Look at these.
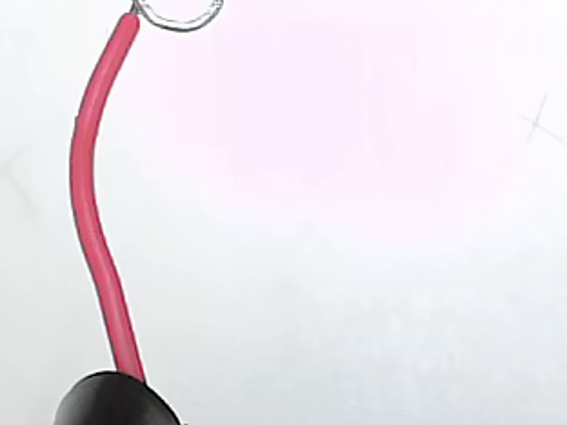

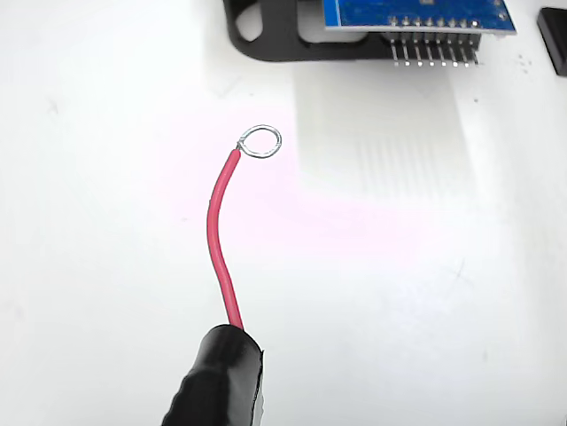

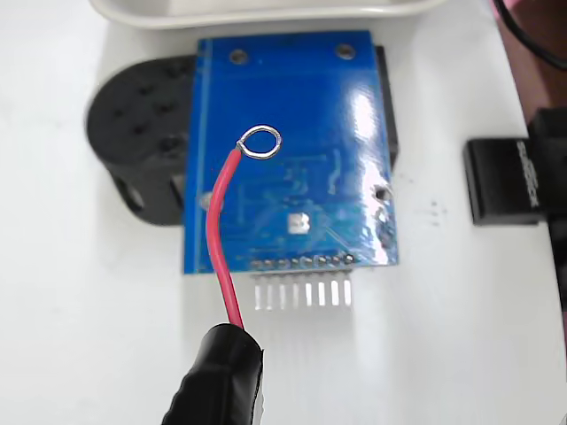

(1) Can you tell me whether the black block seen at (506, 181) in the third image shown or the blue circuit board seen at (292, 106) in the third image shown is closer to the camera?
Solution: the blue circuit board
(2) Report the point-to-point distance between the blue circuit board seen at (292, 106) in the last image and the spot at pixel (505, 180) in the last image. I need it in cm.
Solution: ~13.0 cm
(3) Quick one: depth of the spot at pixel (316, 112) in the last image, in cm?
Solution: ~26.8 cm
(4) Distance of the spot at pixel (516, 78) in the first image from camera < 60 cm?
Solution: yes
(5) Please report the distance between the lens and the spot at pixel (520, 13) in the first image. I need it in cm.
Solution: ~27.1 cm
